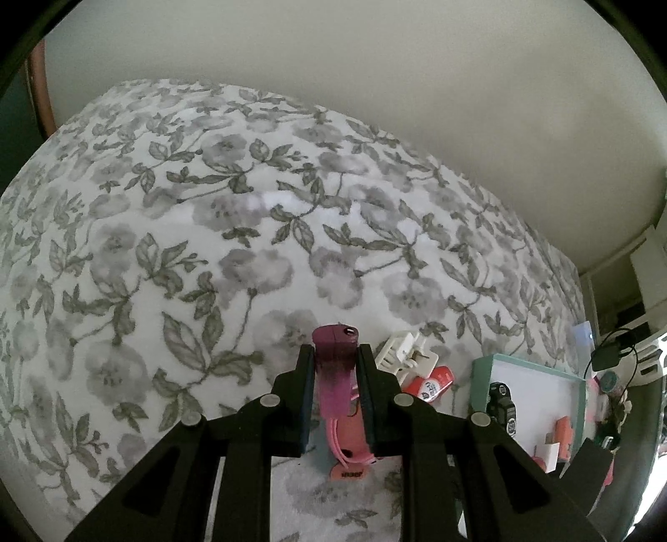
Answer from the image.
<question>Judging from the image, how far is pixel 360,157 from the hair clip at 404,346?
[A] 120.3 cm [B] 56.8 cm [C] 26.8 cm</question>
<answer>[C] 26.8 cm</answer>
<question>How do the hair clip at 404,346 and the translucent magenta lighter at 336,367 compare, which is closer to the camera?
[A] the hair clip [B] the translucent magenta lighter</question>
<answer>[B] the translucent magenta lighter</answer>
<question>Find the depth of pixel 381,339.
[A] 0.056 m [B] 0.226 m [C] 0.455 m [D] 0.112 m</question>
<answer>[B] 0.226 m</answer>
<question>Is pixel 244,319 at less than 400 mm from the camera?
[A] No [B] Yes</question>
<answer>[B] Yes</answer>
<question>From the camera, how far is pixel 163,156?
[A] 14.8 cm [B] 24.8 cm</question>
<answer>[B] 24.8 cm</answer>
